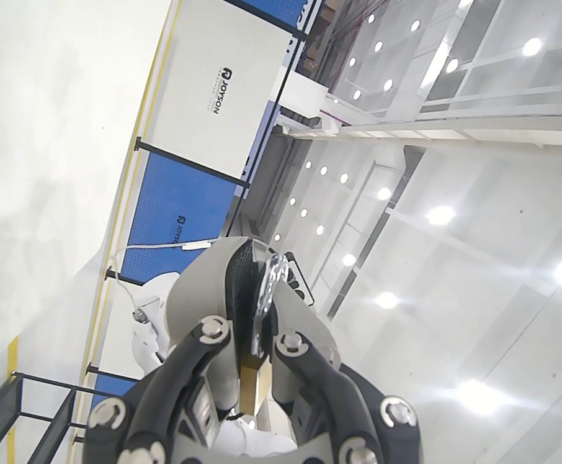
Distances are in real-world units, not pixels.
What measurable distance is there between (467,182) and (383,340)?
350.3cm

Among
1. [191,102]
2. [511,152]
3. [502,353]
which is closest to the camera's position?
[191,102]

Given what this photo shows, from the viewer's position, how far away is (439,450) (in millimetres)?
4596

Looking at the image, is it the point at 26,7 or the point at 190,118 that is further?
the point at 190,118

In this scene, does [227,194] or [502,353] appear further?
[502,353]

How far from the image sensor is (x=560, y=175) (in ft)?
14.929

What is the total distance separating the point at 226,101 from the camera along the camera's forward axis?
296.7 cm

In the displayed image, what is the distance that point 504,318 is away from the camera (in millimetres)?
4535

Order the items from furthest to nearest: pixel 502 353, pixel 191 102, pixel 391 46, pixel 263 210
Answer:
pixel 263 210 > pixel 391 46 > pixel 502 353 > pixel 191 102

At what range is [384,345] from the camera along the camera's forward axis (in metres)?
6.197

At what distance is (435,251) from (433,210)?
89.2 centimetres

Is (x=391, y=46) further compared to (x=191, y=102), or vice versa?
(x=391, y=46)

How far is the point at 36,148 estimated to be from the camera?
27.1cm

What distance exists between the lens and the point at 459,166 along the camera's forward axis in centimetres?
605.5

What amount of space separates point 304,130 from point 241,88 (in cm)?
774.9

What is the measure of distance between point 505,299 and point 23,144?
19.186ft

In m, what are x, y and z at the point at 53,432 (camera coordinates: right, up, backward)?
(-1.365, -1.185, -1.498)

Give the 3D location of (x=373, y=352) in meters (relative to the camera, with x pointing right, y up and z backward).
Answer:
(2.049, -2.635, -6.368)

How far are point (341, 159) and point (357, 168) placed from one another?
0.909 meters

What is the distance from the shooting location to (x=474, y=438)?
4.257 m

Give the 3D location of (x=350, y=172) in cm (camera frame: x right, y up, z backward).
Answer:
(204.3, 173.2, -910.9)

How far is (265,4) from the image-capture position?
2.748 metres

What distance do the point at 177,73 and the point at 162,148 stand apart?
0.705 meters
